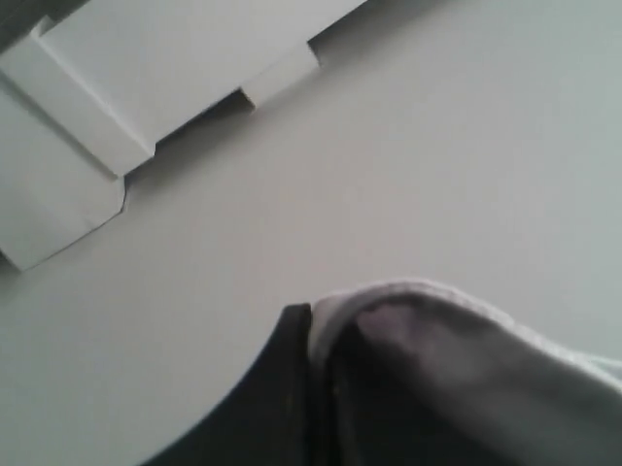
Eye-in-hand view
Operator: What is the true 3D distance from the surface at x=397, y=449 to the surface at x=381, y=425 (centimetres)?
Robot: 0.7 centimetres
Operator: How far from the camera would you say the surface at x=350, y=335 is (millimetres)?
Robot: 97 millimetres
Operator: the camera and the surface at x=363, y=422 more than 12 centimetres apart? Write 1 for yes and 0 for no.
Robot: 0
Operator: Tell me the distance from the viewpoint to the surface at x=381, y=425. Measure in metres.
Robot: 0.067 metres
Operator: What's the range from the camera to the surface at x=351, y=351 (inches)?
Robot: 3.5 inches
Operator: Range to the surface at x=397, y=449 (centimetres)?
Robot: 6.0 centimetres
